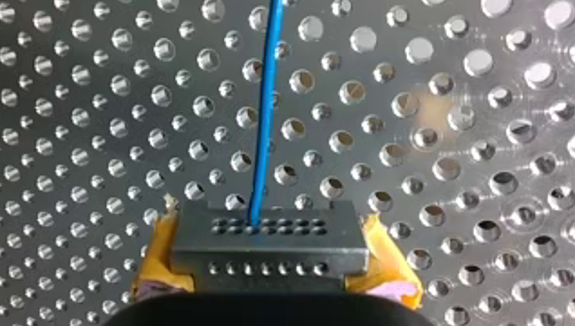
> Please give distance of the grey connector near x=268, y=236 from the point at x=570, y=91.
Roughly 130 mm in a straight line.
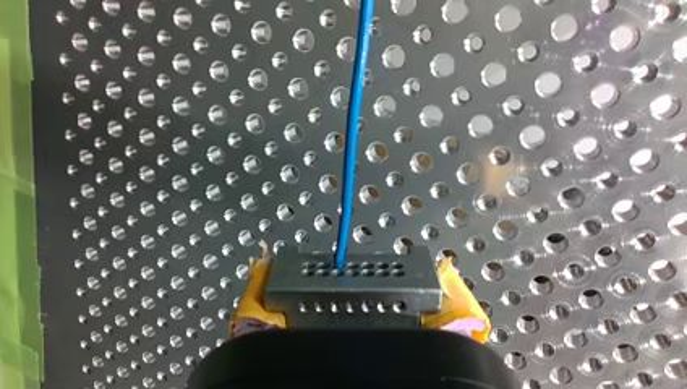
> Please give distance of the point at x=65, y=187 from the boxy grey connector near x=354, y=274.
Roughly 232 mm in a straight line.
